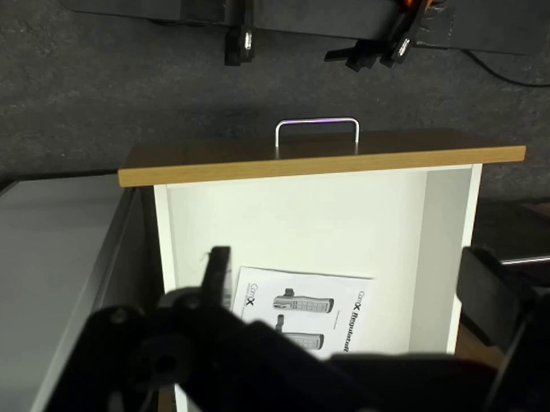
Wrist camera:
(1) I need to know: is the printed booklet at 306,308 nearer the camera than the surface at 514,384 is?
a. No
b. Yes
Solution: a
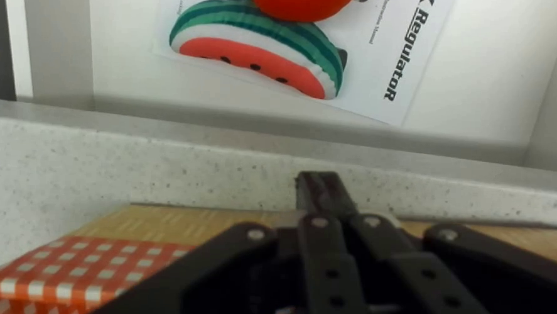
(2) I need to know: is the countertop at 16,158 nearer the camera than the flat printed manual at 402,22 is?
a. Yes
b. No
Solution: a
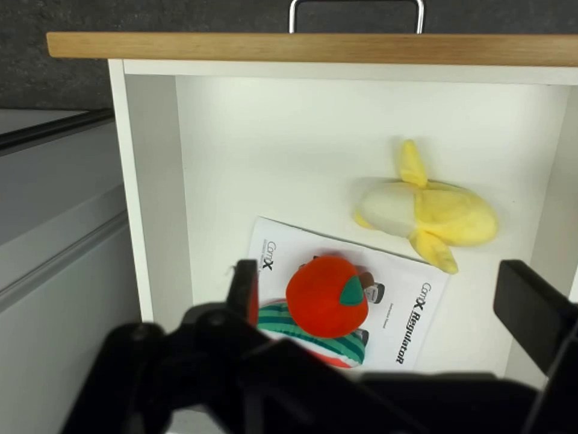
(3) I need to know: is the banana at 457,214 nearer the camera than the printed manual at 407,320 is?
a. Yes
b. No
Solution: a
